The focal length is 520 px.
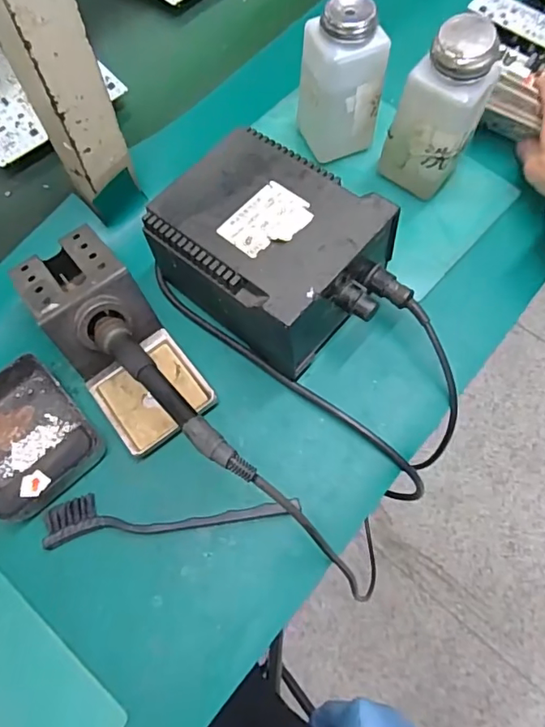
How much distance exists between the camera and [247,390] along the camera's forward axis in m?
0.386

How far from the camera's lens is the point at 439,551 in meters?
1.027

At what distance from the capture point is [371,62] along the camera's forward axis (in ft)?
1.205

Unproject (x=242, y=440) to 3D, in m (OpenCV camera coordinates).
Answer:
(-0.021, 0.053, 0.371)

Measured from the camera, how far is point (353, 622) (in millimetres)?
988

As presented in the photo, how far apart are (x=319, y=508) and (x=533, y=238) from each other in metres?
0.276

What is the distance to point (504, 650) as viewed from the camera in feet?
3.171

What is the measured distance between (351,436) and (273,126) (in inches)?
11.11

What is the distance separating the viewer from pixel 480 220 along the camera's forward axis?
16.86 inches

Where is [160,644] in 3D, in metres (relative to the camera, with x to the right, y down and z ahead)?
(-0.070, 0.173, 0.330)

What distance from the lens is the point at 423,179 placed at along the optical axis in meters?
0.411

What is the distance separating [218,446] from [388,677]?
0.868 m

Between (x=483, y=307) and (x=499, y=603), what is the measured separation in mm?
790

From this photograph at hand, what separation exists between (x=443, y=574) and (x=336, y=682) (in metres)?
0.272

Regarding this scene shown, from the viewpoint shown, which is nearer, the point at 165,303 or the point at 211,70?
the point at 165,303

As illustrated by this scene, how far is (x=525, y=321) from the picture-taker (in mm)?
1265

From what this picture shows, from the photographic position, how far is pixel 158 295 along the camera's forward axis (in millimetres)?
408

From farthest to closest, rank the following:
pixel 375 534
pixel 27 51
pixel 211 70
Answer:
pixel 375 534
pixel 211 70
pixel 27 51

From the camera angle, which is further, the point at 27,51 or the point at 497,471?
the point at 497,471

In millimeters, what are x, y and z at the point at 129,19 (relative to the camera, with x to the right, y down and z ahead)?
(-149, -358, 516)

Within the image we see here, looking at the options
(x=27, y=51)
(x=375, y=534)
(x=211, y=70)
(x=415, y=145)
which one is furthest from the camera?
(x=375, y=534)

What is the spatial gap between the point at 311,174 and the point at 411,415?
184 millimetres

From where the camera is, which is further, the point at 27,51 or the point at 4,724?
the point at 4,724
